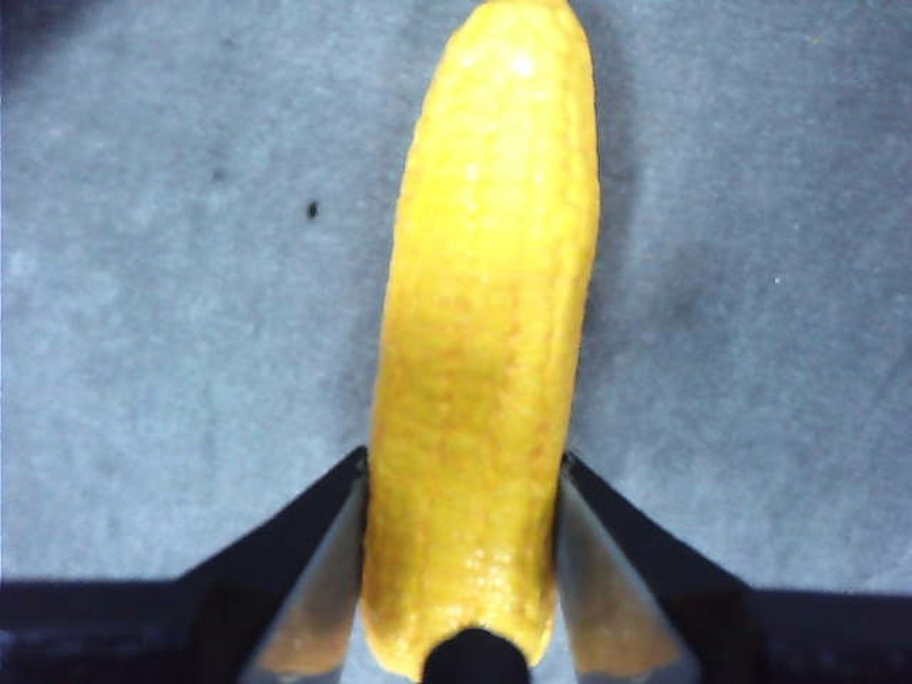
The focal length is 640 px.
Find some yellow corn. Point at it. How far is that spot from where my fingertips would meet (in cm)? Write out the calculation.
Where the fingertips would meet: at (466, 464), depth ≈ 13.4 cm
Yellow corn: at (499, 200), depth ≈ 10.8 cm
Forward = object depth - fingertip depth = 10.8 - 13.4 = -2.6 cm
Right of the fingertips ≈ 0.6 cm
Down from the fingertips ≈ -4.9 cm
Total distance = sqrt(forward^2 + right^2 + down^2) = sqrt((-2.6)^2 + 0.6^2 + (-4.9)^2) = 5.6 cm
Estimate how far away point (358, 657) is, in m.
0.155
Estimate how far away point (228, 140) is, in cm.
15.0
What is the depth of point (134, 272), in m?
0.156
